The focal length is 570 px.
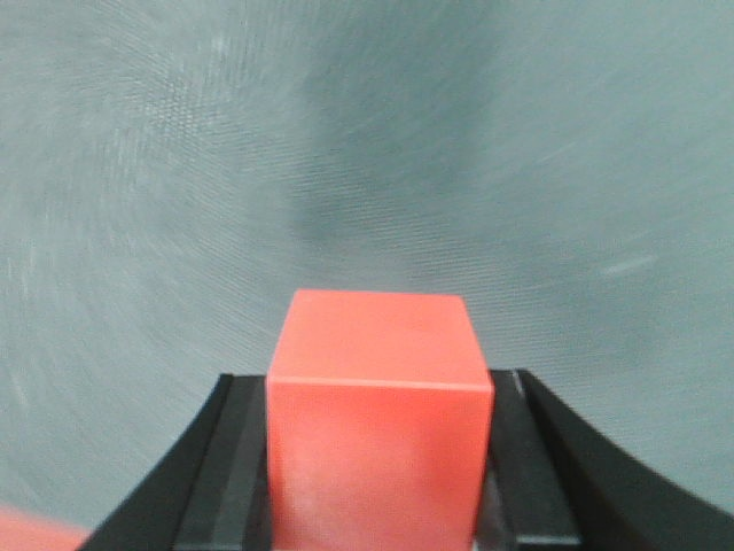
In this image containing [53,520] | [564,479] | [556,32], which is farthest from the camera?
[53,520]

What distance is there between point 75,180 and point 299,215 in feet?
0.271

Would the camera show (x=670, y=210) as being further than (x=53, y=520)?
No

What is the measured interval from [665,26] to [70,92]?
0.201 meters

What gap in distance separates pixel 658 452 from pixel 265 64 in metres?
0.186

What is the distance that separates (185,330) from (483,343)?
4.16 inches

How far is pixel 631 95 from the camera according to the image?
0.605 feet

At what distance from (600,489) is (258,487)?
0.157ft

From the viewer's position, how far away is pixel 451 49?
0.619 feet

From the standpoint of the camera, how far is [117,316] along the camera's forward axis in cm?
20.7

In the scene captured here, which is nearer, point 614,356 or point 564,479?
point 564,479

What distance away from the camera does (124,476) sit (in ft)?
0.691

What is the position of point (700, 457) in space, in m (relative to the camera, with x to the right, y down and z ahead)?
(0.110, 0.067, 0.189)

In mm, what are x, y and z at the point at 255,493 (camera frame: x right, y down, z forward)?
(-16, 35, 83)

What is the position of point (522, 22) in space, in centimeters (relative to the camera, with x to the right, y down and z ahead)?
(5.1, -7.6, 18.6)

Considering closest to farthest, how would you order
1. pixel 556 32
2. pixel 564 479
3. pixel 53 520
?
pixel 564 479, pixel 556 32, pixel 53 520

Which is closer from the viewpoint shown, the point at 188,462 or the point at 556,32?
the point at 188,462

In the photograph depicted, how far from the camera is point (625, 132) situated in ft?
0.609

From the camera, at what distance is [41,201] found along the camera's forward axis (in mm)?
207

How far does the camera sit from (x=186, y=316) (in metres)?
0.205

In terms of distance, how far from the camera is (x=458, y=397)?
0.291 feet

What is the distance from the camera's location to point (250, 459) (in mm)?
89

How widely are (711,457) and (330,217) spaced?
5.90 inches
